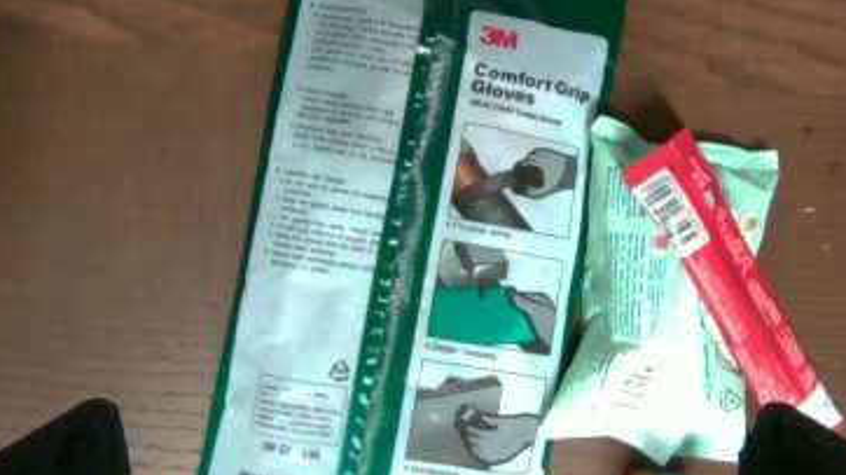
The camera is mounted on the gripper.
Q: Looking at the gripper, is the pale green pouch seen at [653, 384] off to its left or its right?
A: right
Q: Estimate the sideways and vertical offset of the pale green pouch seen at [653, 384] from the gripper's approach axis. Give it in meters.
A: right 0.08 meters; down 0.12 meters
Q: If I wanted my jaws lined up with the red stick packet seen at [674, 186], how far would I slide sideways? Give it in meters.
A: right 0.09 meters
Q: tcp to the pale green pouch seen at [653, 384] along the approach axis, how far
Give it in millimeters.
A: 152 millimeters
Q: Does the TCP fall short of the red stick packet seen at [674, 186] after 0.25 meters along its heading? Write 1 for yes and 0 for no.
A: 0
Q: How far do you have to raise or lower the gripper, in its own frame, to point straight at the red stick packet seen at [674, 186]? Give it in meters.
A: down 0.06 meters
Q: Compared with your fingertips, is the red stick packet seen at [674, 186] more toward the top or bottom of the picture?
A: top
